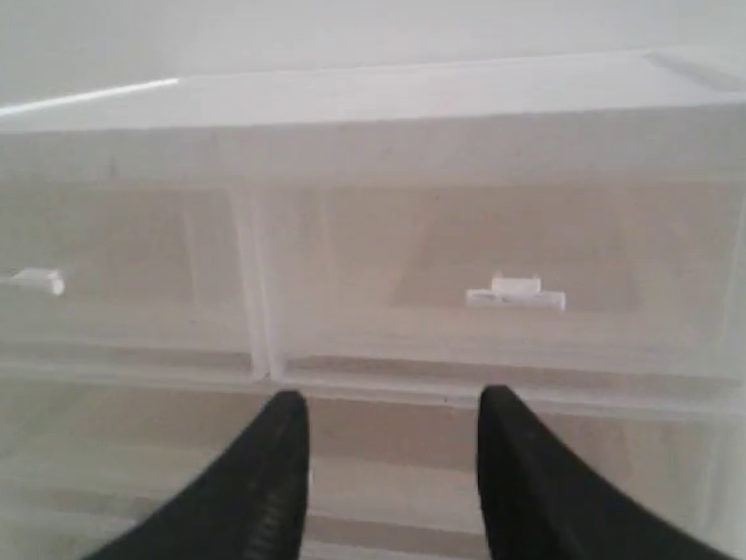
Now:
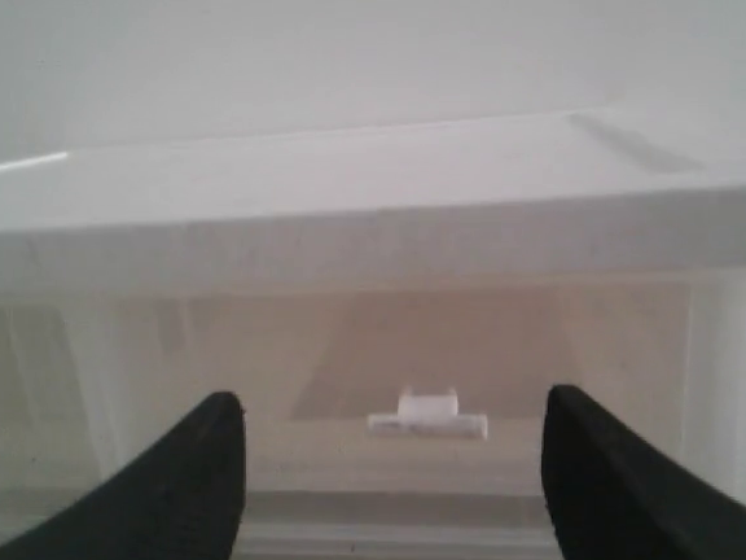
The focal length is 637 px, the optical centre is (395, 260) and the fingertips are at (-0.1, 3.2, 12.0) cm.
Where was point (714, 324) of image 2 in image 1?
out of view
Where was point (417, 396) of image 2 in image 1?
[506, 278]
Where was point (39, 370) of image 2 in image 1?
[205, 247]
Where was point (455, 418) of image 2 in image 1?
[538, 294]
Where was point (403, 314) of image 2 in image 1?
[496, 211]
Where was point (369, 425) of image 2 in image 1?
[468, 297]
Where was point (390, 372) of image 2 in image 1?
[482, 259]
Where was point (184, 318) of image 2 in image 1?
[322, 206]
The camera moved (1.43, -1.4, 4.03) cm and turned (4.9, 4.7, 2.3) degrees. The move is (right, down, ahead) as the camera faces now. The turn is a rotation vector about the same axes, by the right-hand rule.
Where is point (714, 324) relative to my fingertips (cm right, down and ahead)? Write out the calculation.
In image 1: out of view, so can't triangulate
Depth ≈ 15.3 cm
Right of the camera = (x - centre x) · depth / focal length = (714 - 395) · 15.3 / 637 = 7.7 cm
Down from the camera = (y - centre y) · depth / focal length = (324 - 260) · 15.3 / 637 = 1.5 cm
From the fingertips = (right, down, depth) - fingertips = (7.7, 1.5, 15.3) - (-0.1, 3.2, 12.0) = (7.8, -1.7, 3.3) cm
Between the fingers? no
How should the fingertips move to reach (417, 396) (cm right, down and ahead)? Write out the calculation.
In image 1: (506, 278)
Lens distortion: small
Without the rotation = (506, 278) rotated by (-4.9, -4.7, -2.3) degrees = (455, 329)
Shift in y = 329 - 396 = -67 px
Pixels from centre = 329 - 260 = 69 px
Depth = (focal length · move down - pixels from centre · move ahead) / shift = (637 · (-1.4) - 69 · 4.03) / (-67) = (-891.8 - 278.07) / (-67) = -1169.87 / (-67) = 17.5 cm
Right of the camera = (x - centre x) · depth / focal length = (417 - 395) · 17.5 / 637 = 0.6 cm
Down from the camera = (y - centre y) · depth / focal length = (396 - 260) · 17.5 / 637 = 3.7 cm
From the fingertips = (right, down, depth) - fingertips = (0.6, 3.7, 17.5) - (-0.1, 3.2, 12.0) = (0.7, 0.5, 5.5) cm
Between the fingers? no
